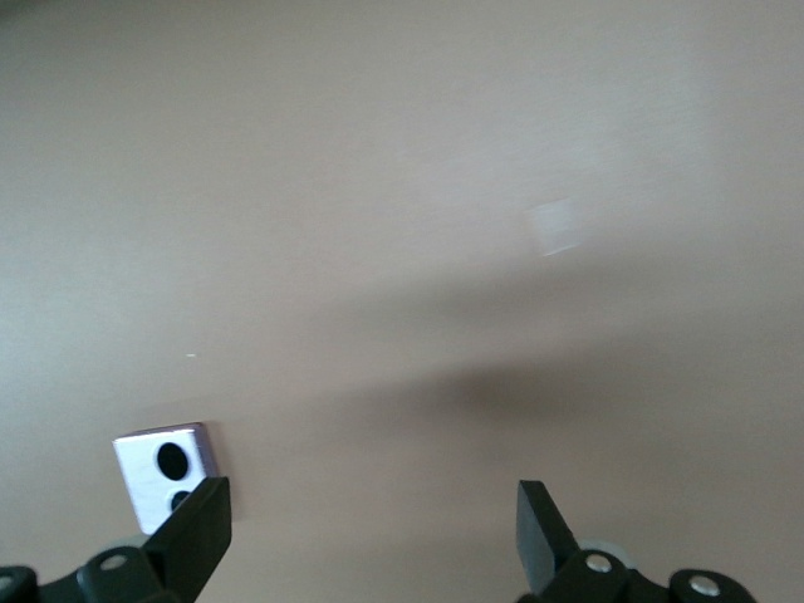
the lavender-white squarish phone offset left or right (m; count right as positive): -0.181
